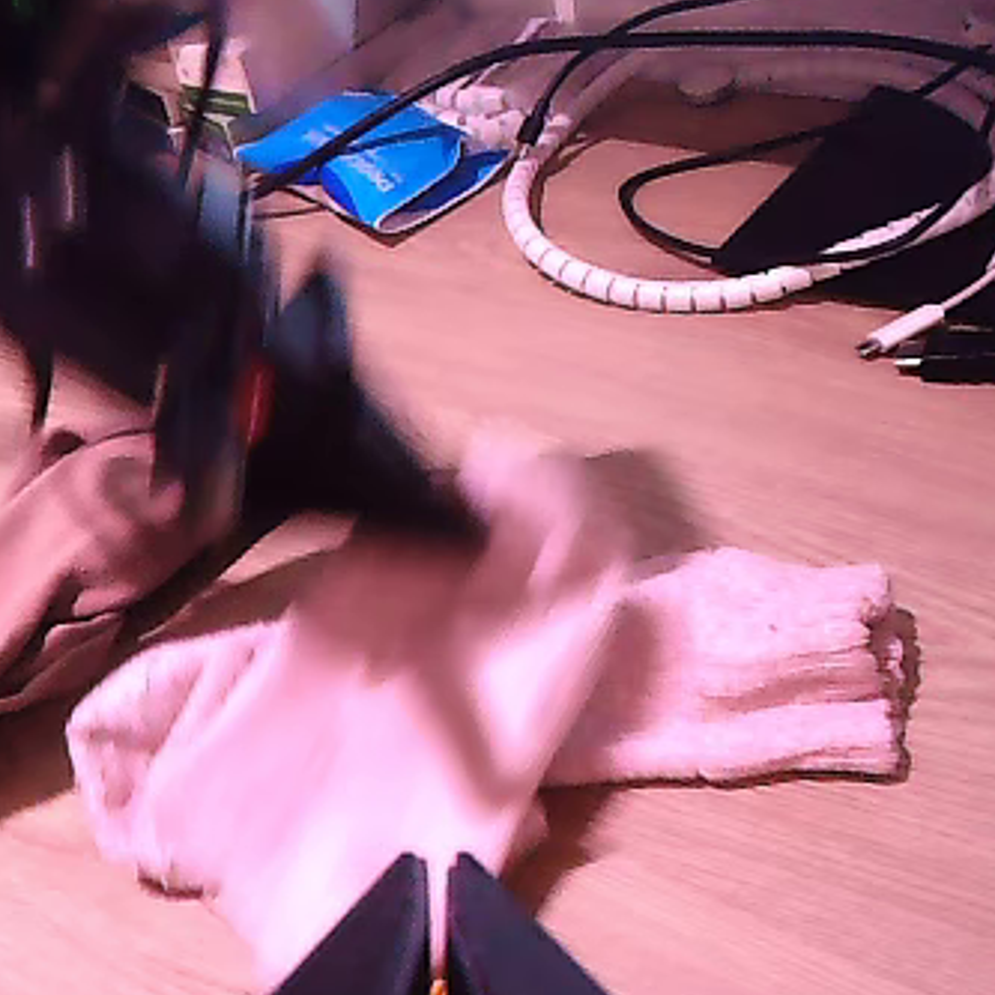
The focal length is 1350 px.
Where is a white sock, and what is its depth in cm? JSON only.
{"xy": [339, 754], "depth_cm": 36.7}
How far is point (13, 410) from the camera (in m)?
0.58
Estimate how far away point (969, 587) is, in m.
0.41
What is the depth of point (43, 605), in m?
0.44
